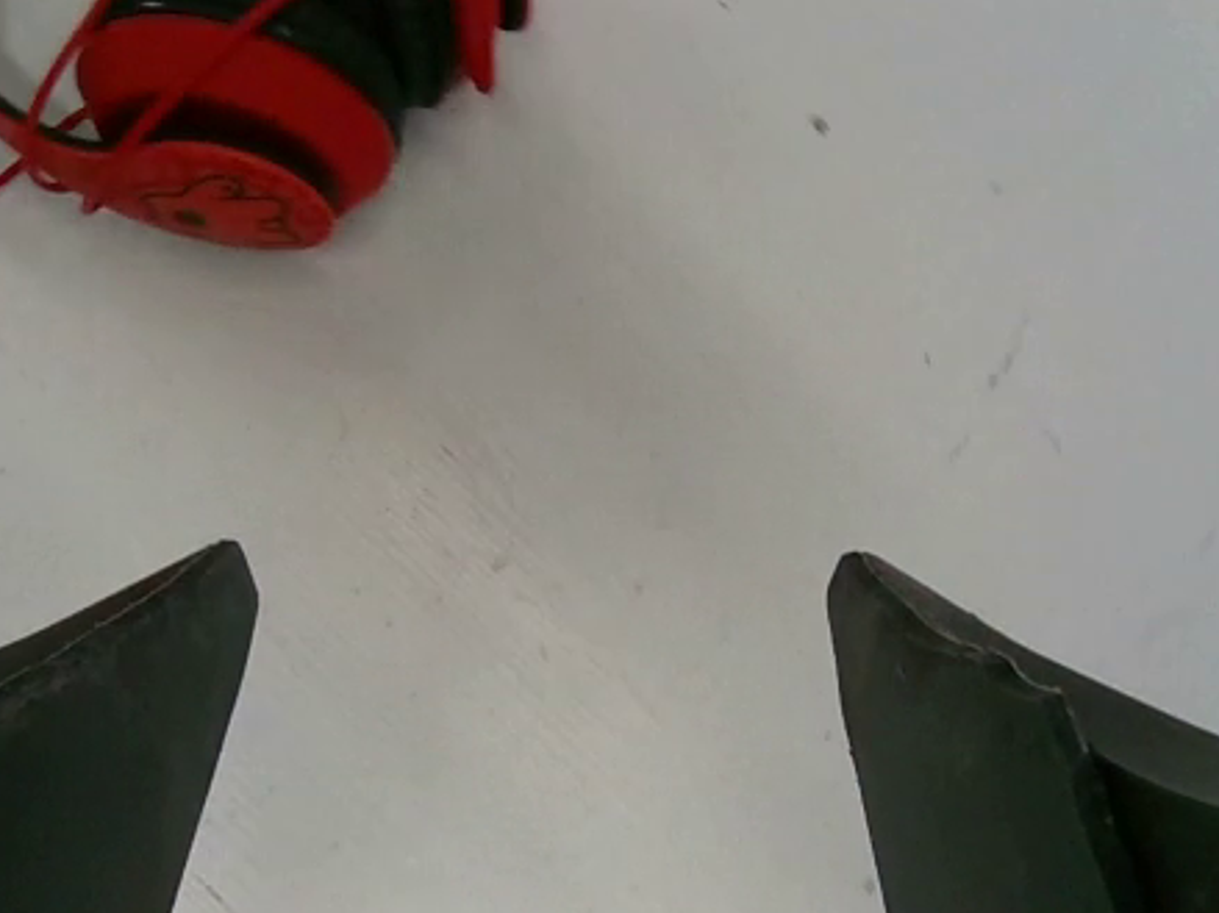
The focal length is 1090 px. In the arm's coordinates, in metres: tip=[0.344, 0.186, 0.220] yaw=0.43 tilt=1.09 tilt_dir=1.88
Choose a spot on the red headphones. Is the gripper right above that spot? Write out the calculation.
Red headphones: at (245, 87)
Spot straight below the gripper: (418, 623)
Error right in the picture ≈ -0.055 m
Error up in the picture ≈ 0.130 m
Picture right, in the arm's axes = (cos(yaw), sin(yaw)) = (cos(0.43), sin(0.43)) = (0.909, 0.417)
Picture up, in the arm's axes = (-sin(yaw), cos(yaw)) = (-0.417, 0.909)
Move = error right × picture right + error up × picture up = -0.055 × (0.909, 0.417) + 0.130 × (-0.417, 0.909) = (-0.104, 0.095) m
Goal = tip + move = (0.344, 0.186) + (-0.104, 0.095) = (0.240, 0.281) m
Length of the move = √((-0.104)² + 0.095²) = 0.141 m
Lined up (within 0.02 m)? 0.141 ≥ 0.02, so no
